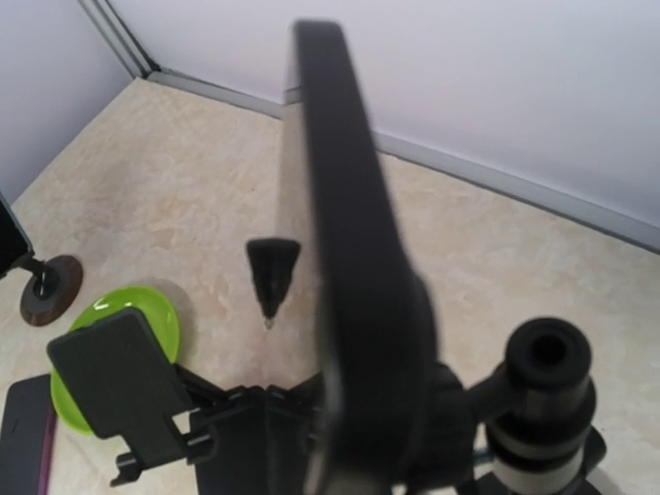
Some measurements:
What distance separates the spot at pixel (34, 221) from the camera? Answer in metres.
0.675 metres
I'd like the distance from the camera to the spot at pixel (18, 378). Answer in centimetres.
51.7 centimetres
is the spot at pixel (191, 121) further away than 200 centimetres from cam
No
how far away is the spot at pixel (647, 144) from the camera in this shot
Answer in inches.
13.6 inches
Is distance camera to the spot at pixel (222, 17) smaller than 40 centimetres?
No
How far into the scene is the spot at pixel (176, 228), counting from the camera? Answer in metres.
0.561 metres
